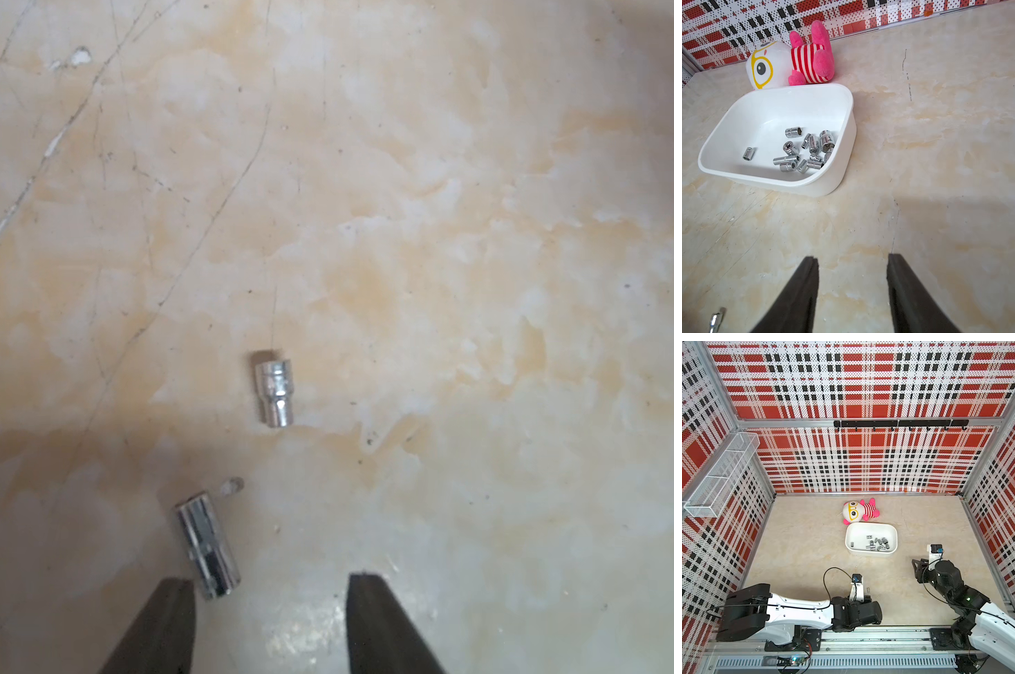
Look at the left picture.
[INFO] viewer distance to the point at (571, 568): 182 millimeters
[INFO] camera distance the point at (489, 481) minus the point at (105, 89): 28 millimeters
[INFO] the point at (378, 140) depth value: 188 millimeters
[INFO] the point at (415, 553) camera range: 158 millimeters
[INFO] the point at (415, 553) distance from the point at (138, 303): 118 millimeters
